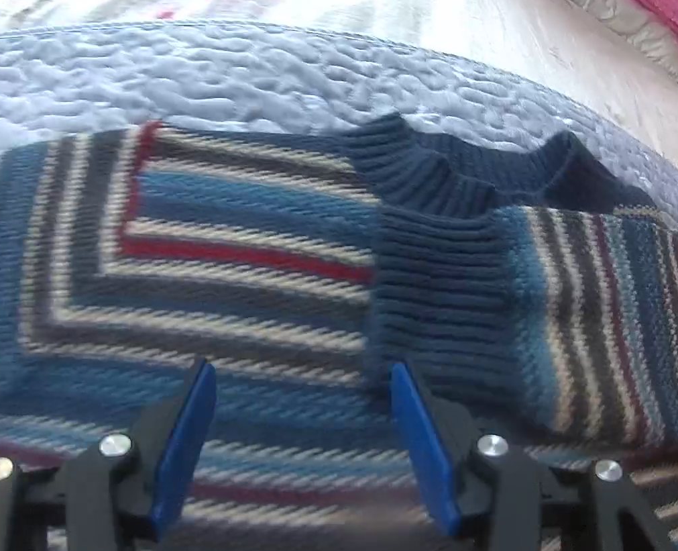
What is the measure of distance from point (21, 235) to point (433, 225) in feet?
0.692

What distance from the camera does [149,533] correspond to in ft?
0.193

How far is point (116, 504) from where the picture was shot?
0.192ft

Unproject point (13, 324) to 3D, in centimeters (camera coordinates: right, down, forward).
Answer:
(-14.5, 2.3, 14.1)

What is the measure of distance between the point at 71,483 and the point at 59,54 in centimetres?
32.6

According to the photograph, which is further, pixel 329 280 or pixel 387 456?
pixel 329 280

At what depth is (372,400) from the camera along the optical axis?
164 millimetres

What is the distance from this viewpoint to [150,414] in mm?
85

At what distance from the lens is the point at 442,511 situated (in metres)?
0.070

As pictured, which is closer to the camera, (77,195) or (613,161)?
(77,195)

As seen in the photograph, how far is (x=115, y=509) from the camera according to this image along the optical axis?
2.23 inches

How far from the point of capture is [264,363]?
0.536 feet

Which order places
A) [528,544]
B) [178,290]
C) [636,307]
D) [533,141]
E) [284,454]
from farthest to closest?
[533,141] → [636,307] → [178,290] → [284,454] → [528,544]

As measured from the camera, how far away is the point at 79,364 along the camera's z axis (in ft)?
0.475

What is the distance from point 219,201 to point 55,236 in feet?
0.284

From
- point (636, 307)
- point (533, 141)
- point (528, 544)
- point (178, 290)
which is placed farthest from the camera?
point (533, 141)

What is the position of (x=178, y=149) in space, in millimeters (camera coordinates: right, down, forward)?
(-87, -69, 205)

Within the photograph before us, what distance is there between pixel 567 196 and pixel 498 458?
21.6 cm

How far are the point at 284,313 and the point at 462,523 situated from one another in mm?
124

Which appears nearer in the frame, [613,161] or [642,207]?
[642,207]

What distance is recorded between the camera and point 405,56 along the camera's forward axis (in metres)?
0.290

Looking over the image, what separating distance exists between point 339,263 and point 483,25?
34.5 centimetres

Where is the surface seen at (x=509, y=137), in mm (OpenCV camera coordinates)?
(126, -99, 272)
